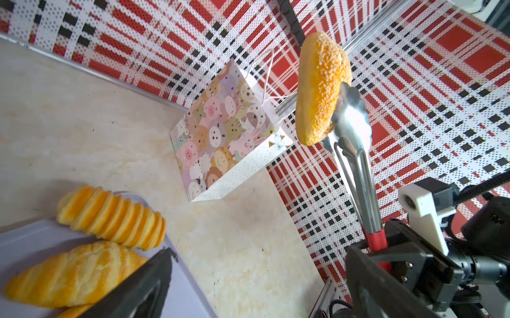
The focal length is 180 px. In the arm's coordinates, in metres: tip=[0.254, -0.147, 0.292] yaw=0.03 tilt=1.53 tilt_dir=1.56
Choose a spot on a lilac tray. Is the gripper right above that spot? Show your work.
Lilac tray: at (185, 295)
Going straight down, the gripper lands: below the picture
Offset right in the picture ≈ 0.094 m
Offset up in the picture ≈ 0.103 m
Picture right, in the arm's axes = (cos(yaw), sin(yaw)) = (cos(0.03), sin(0.03)) = (1.000, 0.030)
Picture up, in the arm's axes = (-sin(yaw), cos(yaw)) = (-0.030, 1.000)
Move = offset right × picture right + offset up × picture up = 0.094 × (1.000, 0.030) + 0.103 × (-0.030, 1.000) = (0.091, 0.106) m
New position = tip + move = (0.254, -0.147) + (0.091, 0.106) = (0.345, -0.041) m
Distance to move = √(0.091² + 0.106²) = 0.140 m
Lined up (within 0.02 m)? 0.140 ≥ 0.02, so no
